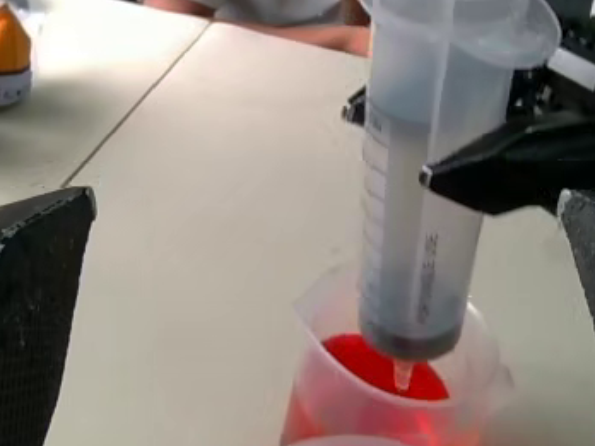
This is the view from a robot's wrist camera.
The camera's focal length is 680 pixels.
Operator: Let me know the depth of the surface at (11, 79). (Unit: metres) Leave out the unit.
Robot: 0.469
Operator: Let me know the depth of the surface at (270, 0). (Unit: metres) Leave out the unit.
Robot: 0.938
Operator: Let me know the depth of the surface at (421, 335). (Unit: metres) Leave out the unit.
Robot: 0.239
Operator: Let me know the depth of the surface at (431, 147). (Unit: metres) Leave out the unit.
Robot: 0.188
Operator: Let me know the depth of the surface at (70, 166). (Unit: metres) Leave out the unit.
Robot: 0.445
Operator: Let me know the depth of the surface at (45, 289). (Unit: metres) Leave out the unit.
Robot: 0.081
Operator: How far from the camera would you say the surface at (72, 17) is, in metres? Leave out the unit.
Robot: 0.646
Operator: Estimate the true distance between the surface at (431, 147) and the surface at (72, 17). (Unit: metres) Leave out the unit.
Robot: 0.558
